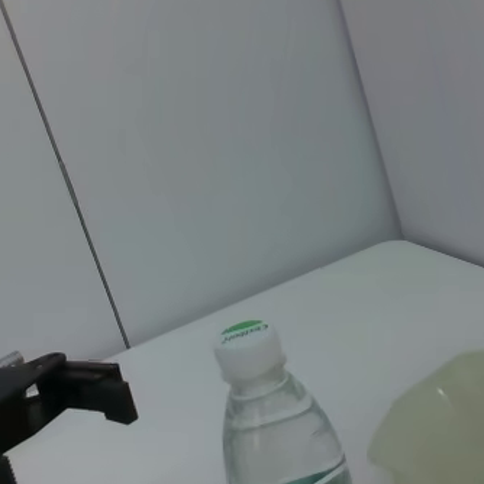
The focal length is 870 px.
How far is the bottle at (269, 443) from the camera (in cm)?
43.1
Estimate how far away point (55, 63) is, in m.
0.864
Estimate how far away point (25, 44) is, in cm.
85.1
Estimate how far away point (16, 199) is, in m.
0.874
